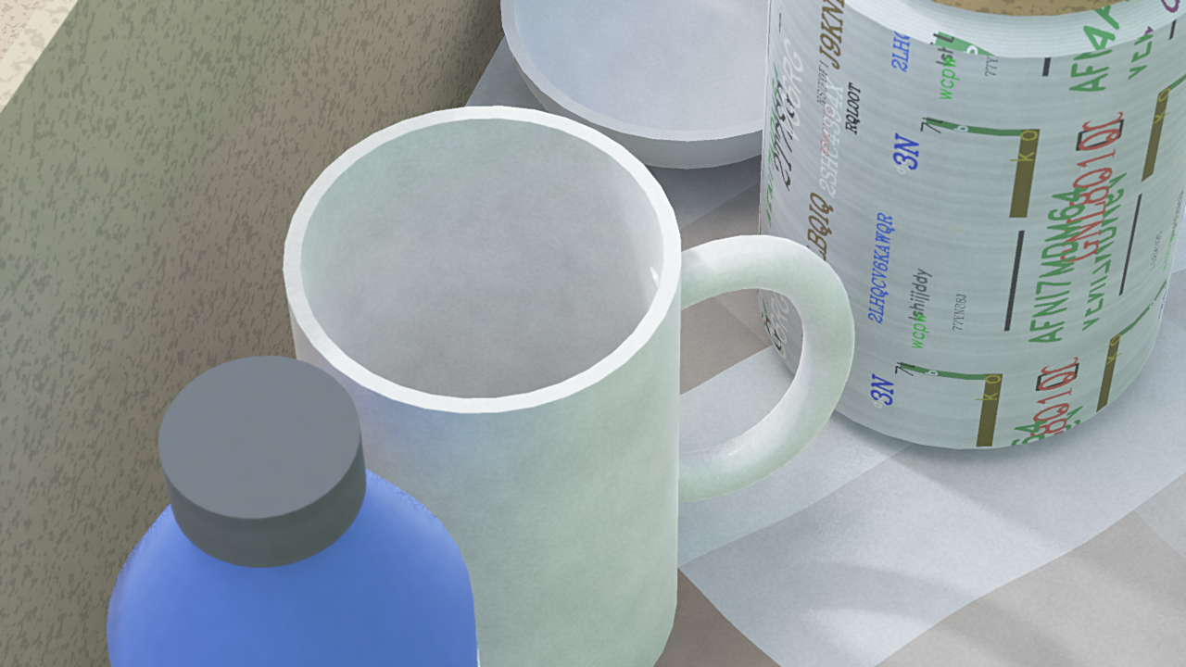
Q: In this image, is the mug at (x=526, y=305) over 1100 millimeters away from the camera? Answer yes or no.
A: no
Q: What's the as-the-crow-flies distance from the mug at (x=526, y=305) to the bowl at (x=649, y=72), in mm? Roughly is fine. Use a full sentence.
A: The mug at (x=526, y=305) and the bowl at (x=649, y=72) sit about 124 millimeters from each other.
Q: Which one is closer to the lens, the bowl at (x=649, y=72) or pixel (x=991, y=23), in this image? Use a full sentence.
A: Of the bowl at (x=649, y=72) and pixel (x=991, y=23), the one in front from the camera's view is pixel (x=991, y=23).
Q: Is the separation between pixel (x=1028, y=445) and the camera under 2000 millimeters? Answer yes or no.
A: yes
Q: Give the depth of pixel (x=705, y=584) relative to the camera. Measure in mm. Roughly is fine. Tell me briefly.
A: Pixel (x=705, y=584) is at a depth of 620 millimeters.
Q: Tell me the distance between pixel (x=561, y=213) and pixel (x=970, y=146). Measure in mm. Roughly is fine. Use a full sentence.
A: Pixel (x=970, y=146) lies at a distance from pixel (x=561, y=213) of about 78 millimeters.
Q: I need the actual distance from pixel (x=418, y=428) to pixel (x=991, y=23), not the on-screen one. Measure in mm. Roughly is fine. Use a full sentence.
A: The vector from pixel (x=418, y=428) to pixel (x=991, y=23) has a length of 126 millimeters.
